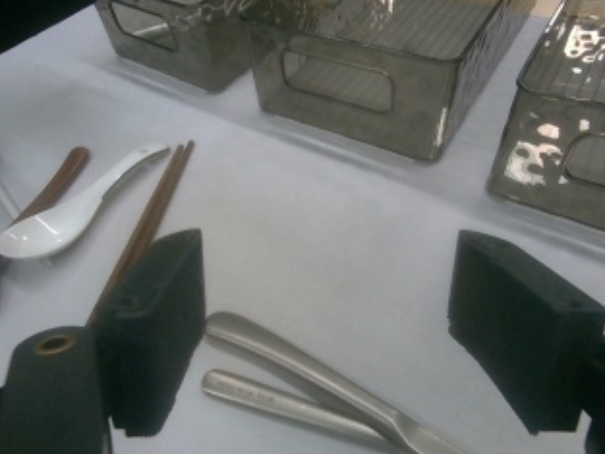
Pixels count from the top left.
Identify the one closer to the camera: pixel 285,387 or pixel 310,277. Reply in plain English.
Pixel 285,387 and pixel 310,277 differ in depth, and the closer of them is pixel 285,387.

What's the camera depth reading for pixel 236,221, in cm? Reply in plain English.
From the lens, pixel 236,221 is about 27.2 centimetres away.

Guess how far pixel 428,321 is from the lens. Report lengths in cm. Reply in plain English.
The depth at pixel 428,321 is 21.9 centimetres.

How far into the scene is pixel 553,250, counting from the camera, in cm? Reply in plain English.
The camera is separated from pixel 553,250 by 23.8 centimetres.

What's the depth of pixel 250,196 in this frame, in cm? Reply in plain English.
Pixel 250,196 sits 28.5 centimetres from the camera.

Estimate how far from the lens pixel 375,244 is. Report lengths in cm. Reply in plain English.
Pixel 375,244 has a depth from the camera of 25.2 centimetres.

